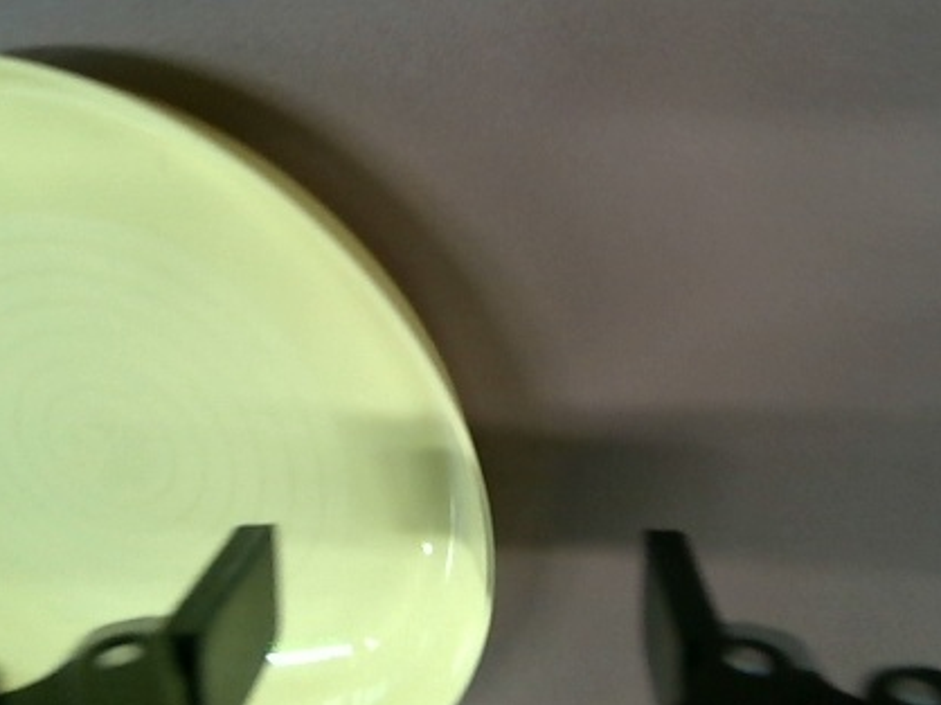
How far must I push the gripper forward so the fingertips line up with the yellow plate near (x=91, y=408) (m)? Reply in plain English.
Ignoring sideways offset, the yellow plate near (x=91, y=408) is ahead of the fingertips along the gripper's axis by 0.028 m.
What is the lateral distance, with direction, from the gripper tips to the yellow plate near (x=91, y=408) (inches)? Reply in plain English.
Measured left/right from the fingertips, the yellow plate near (x=91, y=408) sits 3.3 in to the left.
